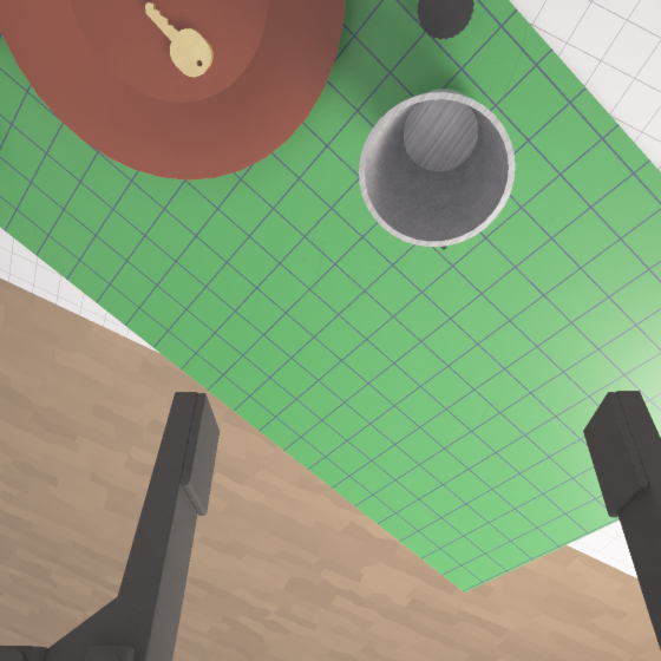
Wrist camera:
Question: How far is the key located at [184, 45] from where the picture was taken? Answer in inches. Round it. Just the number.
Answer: 14

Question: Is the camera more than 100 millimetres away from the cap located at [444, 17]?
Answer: Yes.

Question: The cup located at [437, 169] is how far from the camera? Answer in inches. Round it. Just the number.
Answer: 15

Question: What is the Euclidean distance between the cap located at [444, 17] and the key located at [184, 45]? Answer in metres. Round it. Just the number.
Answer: 0.16

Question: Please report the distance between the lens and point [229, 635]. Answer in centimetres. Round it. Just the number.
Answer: 213

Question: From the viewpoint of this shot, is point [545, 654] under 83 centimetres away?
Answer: No.

